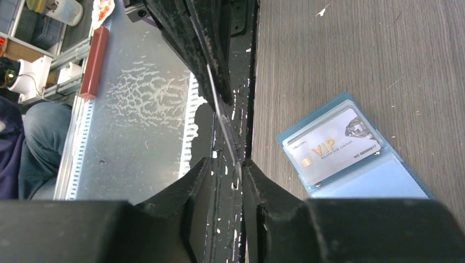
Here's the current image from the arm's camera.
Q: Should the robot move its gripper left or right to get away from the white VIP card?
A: left
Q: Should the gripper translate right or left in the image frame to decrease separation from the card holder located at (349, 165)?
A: right
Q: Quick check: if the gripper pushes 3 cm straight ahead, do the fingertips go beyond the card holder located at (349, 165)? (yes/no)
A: No.
